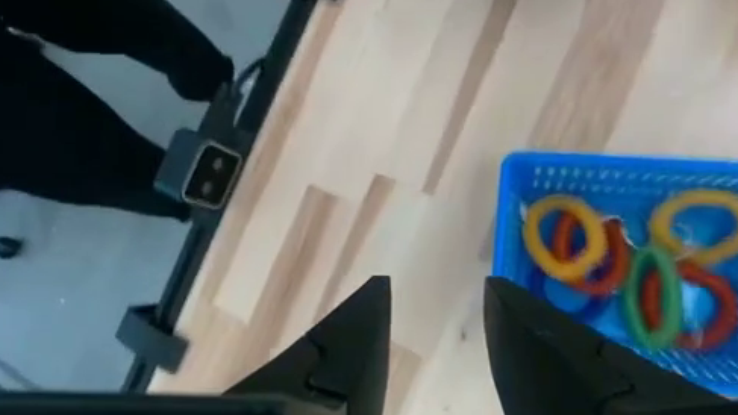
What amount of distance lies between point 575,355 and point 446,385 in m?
0.267

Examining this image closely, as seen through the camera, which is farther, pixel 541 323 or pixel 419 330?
pixel 419 330

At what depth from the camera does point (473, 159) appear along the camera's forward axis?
32.8 cm

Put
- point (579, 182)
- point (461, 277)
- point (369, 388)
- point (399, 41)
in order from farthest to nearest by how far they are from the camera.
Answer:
point (399, 41)
point (461, 277)
point (579, 182)
point (369, 388)

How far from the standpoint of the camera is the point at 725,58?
0.291 m

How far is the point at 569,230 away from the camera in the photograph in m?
0.292

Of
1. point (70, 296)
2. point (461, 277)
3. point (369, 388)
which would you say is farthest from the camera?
point (70, 296)

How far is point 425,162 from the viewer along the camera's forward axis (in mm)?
337

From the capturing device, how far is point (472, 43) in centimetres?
33.7

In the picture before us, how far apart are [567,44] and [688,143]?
0.098m

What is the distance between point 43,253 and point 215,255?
56.30 inches

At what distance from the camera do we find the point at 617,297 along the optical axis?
0.291 m

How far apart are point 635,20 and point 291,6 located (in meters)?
0.244

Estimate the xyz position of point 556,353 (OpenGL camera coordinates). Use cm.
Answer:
(2.6, -2.0, -6.8)

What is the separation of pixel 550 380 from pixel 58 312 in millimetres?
1710

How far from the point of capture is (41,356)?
1472mm

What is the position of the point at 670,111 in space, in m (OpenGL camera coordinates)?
(0.187, 0.060, -0.296)

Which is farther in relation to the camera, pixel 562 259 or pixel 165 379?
pixel 165 379

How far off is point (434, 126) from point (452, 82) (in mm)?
33

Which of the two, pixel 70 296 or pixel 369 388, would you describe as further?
pixel 70 296

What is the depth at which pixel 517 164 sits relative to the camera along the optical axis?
0.864 ft

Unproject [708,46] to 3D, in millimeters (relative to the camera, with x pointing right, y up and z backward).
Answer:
(211, 100, -294)

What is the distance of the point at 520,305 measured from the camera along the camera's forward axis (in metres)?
0.086
